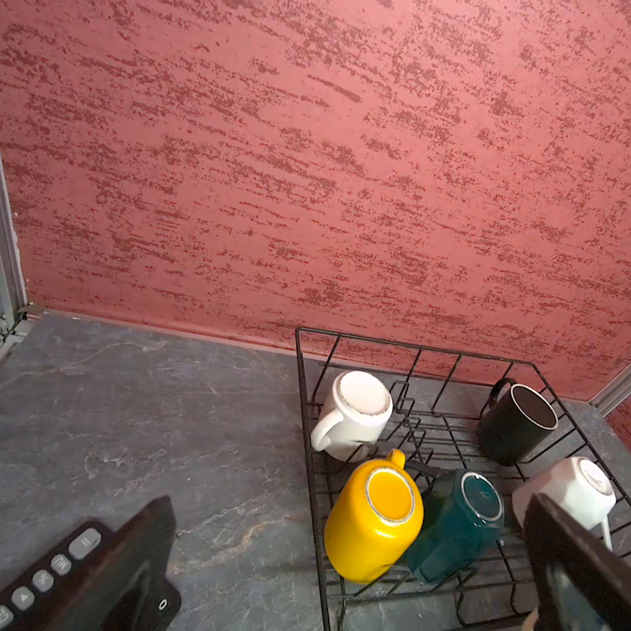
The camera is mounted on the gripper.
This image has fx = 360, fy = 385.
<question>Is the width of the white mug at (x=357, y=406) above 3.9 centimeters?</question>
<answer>yes</answer>
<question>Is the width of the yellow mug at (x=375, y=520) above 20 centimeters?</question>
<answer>no</answer>
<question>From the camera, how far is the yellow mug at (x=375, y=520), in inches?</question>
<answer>The depth is 12.8 inches.</answer>
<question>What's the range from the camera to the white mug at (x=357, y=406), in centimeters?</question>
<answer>Roughly 43.8 centimeters from the viewpoint.</answer>
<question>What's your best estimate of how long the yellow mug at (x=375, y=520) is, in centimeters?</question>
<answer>around 11.6 centimeters</answer>
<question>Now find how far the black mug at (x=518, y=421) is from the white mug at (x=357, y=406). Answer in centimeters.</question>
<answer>Close to 26.3 centimeters.</answer>
